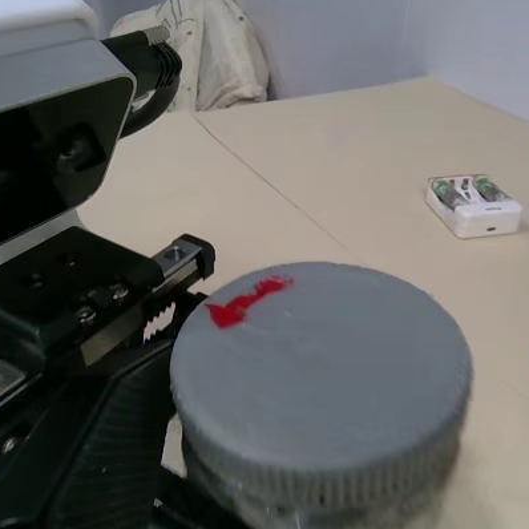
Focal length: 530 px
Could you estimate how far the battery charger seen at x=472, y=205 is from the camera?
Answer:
Roughly 46.0 cm.
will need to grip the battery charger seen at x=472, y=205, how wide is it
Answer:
Roughly 7.6 cm.
